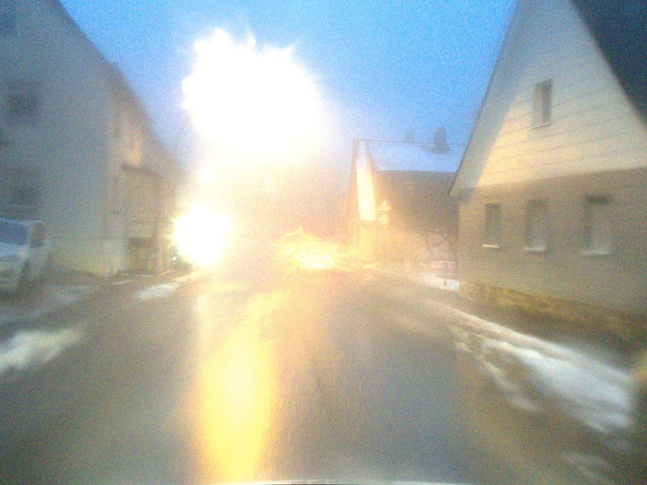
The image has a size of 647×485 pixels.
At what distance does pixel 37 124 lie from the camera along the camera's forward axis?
20886mm

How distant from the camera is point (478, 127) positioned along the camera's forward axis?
1577 centimetres

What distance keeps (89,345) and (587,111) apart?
30.4ft

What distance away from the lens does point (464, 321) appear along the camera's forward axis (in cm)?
1299

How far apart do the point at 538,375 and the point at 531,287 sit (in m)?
6.20

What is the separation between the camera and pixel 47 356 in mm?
8120

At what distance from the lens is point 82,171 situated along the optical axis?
69.4 ft

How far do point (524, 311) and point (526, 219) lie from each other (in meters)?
1.86

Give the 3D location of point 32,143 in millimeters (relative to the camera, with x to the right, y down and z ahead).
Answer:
(-9426, -3049, 20904)

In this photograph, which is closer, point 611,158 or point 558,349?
point 558,349

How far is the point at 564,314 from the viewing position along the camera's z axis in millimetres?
12591

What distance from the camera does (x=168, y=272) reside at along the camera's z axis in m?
27.1

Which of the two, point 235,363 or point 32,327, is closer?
point 235,363

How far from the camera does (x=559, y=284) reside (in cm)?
1271

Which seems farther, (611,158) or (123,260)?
(123,260)

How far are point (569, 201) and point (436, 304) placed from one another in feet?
15.0

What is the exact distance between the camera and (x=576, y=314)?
12.2 m

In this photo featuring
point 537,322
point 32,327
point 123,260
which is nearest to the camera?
point 32,327

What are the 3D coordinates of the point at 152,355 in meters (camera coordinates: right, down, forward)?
(-2.19, 1.38, 8.31)

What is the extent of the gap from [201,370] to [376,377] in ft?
6.53

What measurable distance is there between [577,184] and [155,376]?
8.39 metres

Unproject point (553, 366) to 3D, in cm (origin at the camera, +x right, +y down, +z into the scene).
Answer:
(286, 147, 818)

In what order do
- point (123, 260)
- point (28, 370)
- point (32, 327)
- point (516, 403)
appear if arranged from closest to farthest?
point (516, 403) → point (28, 370) → point (32, 327) → point (123, 260)
